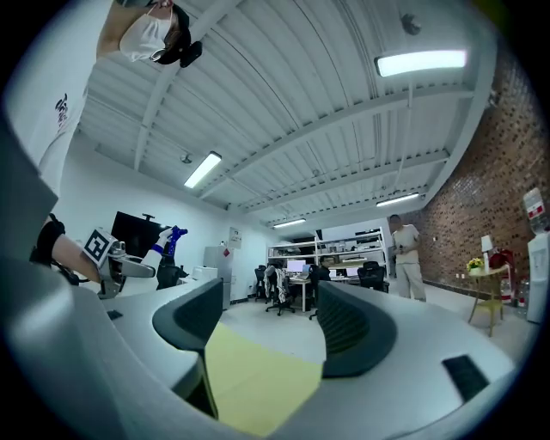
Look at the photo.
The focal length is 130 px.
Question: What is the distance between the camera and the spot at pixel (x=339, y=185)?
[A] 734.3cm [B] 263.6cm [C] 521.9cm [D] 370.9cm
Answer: B

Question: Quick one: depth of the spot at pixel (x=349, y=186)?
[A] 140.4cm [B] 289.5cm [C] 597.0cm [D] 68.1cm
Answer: B

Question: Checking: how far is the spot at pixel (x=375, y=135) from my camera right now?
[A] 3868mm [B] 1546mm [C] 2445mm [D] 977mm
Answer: B

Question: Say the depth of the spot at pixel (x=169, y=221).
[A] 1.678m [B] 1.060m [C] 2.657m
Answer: C

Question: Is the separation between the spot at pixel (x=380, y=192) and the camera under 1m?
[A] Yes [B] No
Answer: B

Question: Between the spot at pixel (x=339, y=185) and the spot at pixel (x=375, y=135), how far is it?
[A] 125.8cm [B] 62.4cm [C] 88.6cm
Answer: A

